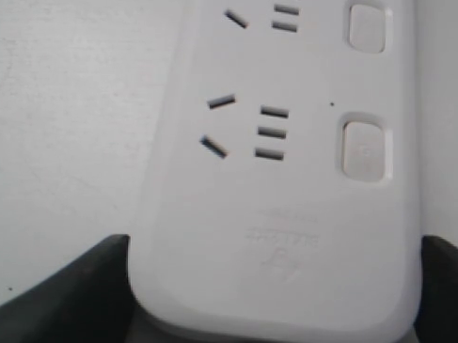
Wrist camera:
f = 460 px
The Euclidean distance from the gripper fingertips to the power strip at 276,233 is 2.8cm.
